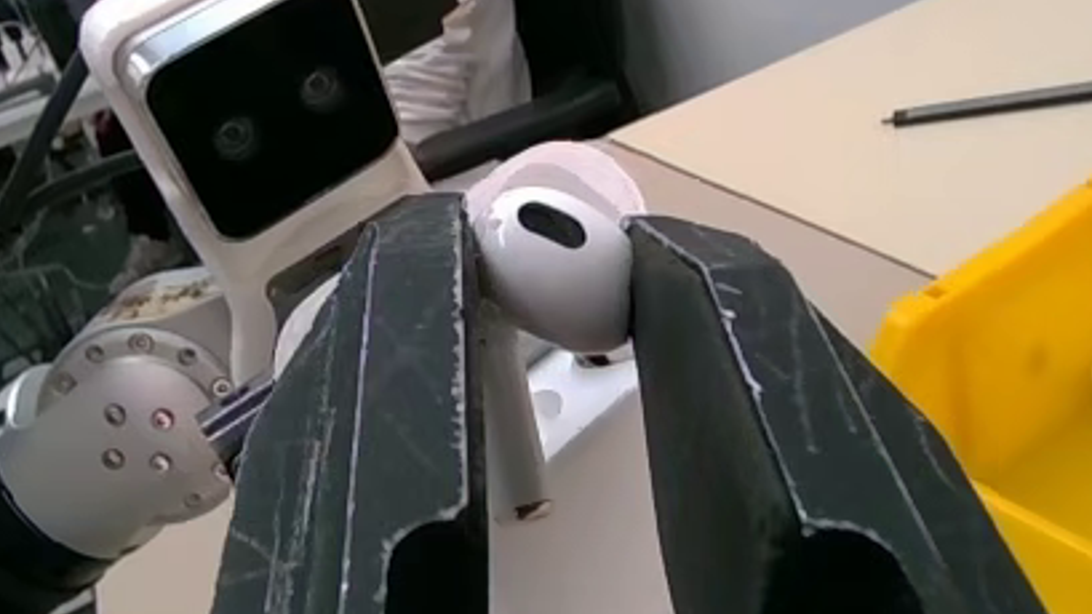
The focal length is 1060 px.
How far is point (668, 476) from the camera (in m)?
0.08
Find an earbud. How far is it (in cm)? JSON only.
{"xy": [554, 257], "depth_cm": 9.6}
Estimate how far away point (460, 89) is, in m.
1.22
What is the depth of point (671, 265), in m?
0.09
